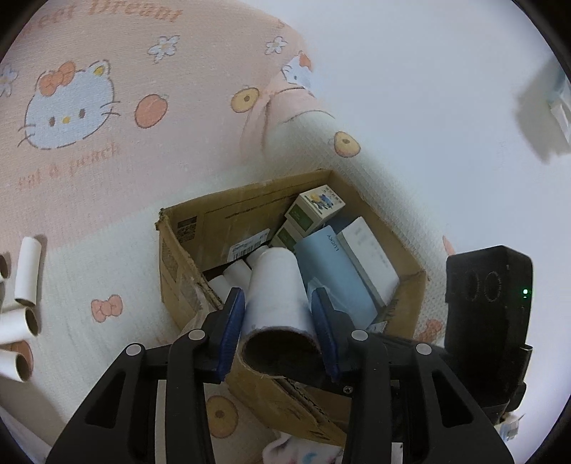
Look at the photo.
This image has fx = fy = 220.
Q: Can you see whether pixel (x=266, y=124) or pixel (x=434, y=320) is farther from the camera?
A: My answer is pixel (x=266, y=124).
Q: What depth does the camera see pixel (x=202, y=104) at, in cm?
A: I'd say 37.3 cm.
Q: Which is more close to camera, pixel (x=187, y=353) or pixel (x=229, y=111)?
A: Pixel (x=187, y=353) is closer to the camera.
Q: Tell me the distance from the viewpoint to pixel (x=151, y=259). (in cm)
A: Maybe 31.4 cm.
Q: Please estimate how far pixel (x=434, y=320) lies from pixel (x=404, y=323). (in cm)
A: My estimate is 14.4 cm.
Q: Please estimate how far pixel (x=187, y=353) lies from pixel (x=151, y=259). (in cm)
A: Somewhere around 30.8 cm.
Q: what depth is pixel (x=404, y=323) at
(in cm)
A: Roughly 23.2 cm from the viewpoint.
